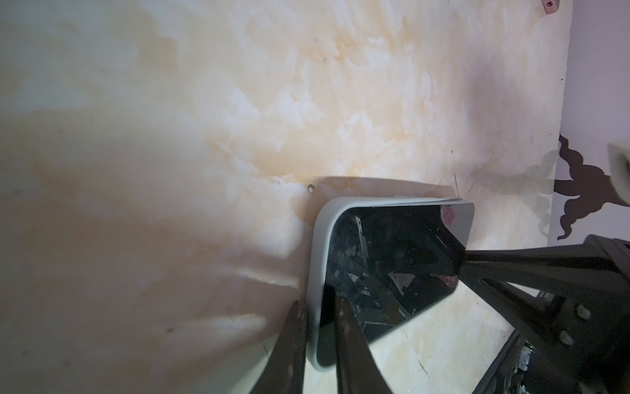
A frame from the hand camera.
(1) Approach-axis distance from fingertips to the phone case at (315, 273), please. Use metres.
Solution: 0.007
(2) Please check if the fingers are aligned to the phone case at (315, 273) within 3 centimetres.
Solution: yes
